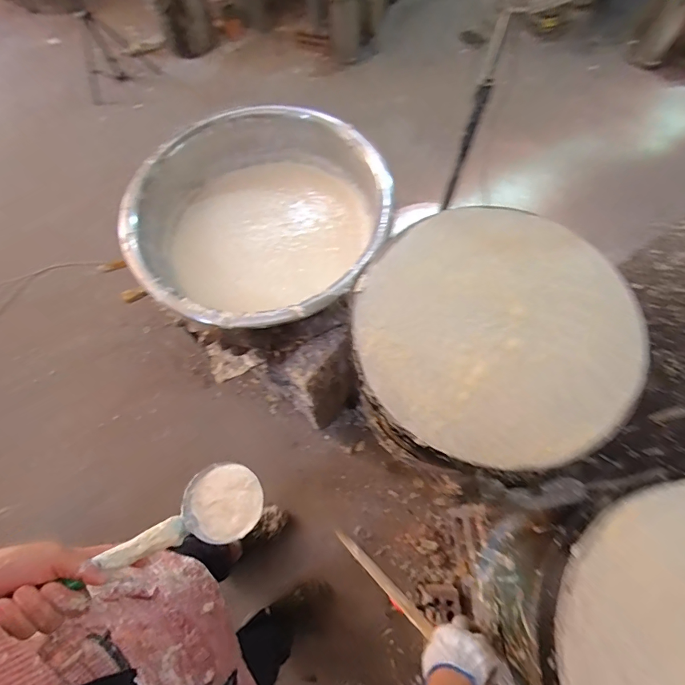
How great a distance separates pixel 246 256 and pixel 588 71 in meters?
1.775

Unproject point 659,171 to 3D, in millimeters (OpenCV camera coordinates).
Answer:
(1224, -661, 1548)

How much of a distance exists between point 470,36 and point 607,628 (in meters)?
2.339

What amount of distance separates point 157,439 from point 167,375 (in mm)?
224

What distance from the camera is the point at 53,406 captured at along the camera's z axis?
1354 millimetres

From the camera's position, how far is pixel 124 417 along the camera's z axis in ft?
4.404

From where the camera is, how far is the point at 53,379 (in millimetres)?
1379

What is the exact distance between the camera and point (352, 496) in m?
1.240

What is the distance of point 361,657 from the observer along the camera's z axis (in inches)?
41.87

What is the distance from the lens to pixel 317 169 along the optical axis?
88.4 centimetres

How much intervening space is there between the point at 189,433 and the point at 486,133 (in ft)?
4.192

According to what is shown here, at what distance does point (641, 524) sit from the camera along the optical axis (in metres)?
0.452

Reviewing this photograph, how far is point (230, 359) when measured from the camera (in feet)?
2.594

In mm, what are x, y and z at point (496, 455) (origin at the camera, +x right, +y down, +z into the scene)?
(186, 137, 483)

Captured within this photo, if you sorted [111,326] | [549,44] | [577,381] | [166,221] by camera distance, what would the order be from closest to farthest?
[577,381] → [166,221] → [111,326] → [549,44]

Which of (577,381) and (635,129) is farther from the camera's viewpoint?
(635,129)

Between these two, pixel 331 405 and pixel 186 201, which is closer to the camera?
pixel 186 201

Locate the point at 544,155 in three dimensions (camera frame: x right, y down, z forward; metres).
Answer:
(0.766, -0.709, 1.519)

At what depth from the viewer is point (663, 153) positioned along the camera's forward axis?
1.552 meters

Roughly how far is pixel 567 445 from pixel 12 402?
5.272 ft

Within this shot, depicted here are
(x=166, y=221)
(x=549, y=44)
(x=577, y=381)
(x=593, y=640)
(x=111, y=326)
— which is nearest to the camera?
(x=593, y=640)

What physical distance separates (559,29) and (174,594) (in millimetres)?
2353

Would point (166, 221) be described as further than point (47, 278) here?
No
